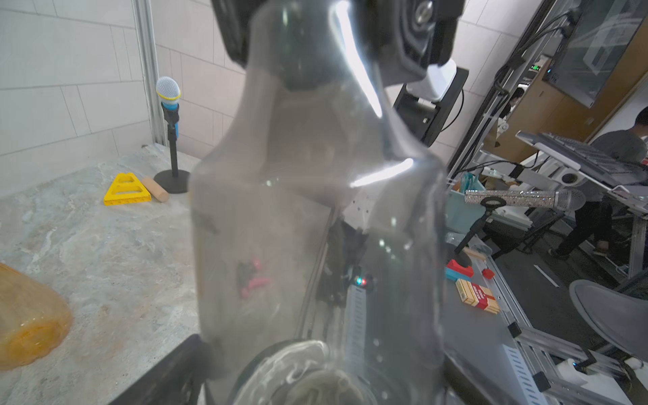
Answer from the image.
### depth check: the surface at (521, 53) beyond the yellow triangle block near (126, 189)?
no

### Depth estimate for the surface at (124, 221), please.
~51.6 cm

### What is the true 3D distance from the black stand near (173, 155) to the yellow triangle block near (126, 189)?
~14.0 cm

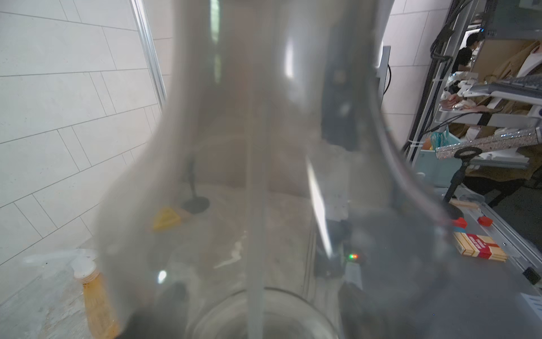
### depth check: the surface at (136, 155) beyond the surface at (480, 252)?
yes

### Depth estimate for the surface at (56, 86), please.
~52.5 cm

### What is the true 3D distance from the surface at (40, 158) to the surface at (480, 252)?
~120.0 cm

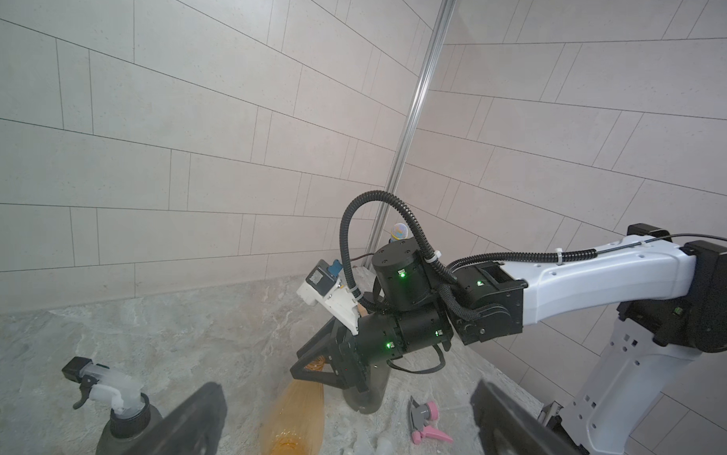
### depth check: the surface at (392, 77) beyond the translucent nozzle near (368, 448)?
yes

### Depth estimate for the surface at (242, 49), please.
~58.0 cm

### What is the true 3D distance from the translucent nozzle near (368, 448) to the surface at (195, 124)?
~68.9 cm

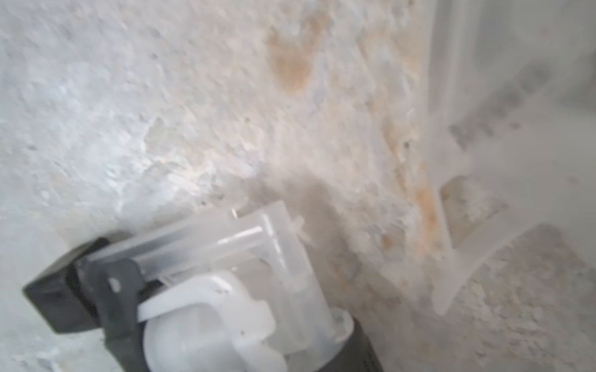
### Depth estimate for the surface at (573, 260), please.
~8.3 cm

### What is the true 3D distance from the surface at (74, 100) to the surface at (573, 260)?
~12.7 cm

